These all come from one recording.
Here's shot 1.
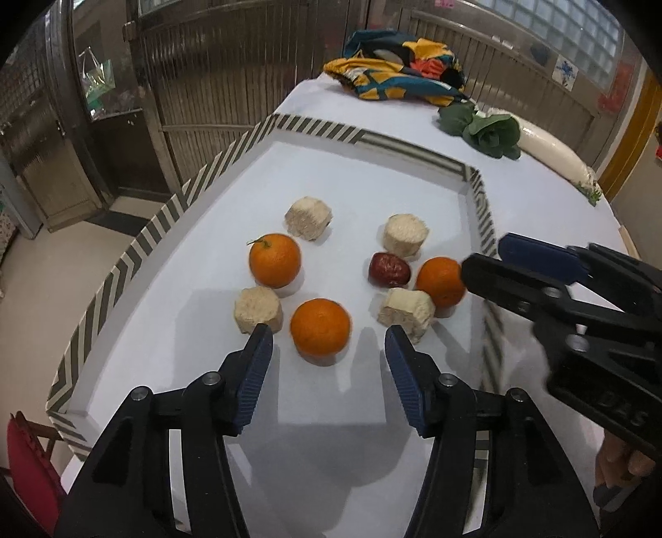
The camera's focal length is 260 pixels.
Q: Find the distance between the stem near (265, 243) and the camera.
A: about 13.8 centimeters
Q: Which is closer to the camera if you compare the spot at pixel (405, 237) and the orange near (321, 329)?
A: the orange near (321, 329)
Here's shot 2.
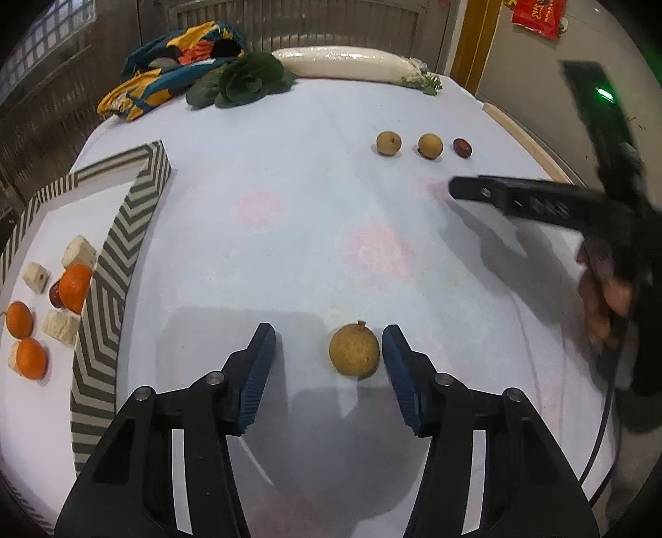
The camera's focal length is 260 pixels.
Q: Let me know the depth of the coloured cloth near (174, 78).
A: about 29.1 centimeters
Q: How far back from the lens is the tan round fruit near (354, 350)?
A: about 10.5 centimeters
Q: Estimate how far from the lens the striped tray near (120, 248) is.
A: about 12.1 centimeters
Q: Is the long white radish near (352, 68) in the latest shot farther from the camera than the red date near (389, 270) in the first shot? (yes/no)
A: yes
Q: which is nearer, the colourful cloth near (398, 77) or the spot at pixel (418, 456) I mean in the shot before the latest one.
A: the spot at pixel (418, 456)
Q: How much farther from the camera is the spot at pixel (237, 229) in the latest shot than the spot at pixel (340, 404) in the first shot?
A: 4.0 centimeters
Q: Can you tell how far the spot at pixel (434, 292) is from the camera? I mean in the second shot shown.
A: about 14.6 centimeters
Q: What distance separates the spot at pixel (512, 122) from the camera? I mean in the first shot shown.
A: about 27.9 centimeters
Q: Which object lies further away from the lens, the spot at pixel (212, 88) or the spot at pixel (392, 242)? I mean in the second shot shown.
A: the spot at pixel (212, 88)
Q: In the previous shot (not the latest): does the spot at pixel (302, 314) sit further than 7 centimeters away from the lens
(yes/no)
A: yes
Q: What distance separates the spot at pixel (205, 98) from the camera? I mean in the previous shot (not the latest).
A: about 63.3 centimeters
